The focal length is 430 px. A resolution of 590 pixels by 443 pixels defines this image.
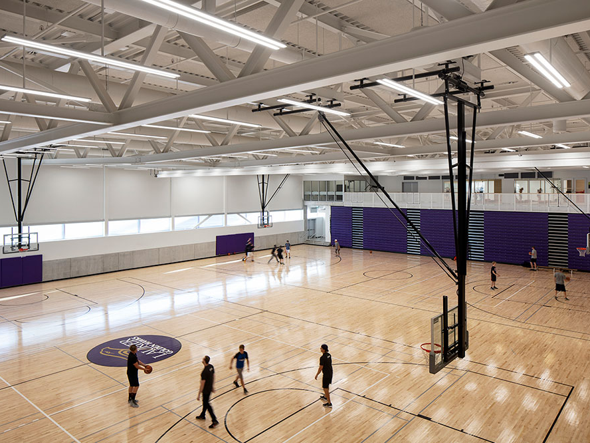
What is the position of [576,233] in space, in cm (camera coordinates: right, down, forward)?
(1723, 71, 2622)

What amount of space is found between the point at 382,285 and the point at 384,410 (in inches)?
531

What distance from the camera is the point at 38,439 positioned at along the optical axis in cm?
856

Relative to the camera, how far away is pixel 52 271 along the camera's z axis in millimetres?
24681

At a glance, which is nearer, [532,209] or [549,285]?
[549,285]

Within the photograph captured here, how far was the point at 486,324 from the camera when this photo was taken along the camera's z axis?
51.5ft

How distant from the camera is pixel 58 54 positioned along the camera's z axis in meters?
7.54

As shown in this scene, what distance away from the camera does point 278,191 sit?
124ft

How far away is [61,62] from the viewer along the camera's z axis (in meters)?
8.91

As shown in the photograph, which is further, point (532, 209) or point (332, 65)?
point (532, 209)

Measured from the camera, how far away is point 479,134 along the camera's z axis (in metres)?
20.6

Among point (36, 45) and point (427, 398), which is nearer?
point (36, 45)

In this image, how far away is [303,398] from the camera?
10.1 meters

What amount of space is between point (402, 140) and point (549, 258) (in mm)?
17411

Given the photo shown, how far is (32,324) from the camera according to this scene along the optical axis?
54.3ft

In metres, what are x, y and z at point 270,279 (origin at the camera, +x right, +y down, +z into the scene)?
(-1.42, 3.31, 24.52)

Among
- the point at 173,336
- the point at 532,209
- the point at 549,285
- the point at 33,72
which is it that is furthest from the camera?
the point at 532,209

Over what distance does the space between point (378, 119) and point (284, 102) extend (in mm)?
10179

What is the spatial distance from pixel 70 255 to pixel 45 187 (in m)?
4.17

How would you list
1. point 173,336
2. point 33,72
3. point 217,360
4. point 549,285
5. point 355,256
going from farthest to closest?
point 355,256
point 549,285
point 173,336
point 217,360
point 33,72

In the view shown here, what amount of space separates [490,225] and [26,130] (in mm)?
27456

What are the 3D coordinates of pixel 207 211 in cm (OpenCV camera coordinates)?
(-671, -79, 3307)

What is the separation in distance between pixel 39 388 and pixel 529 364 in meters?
13.1
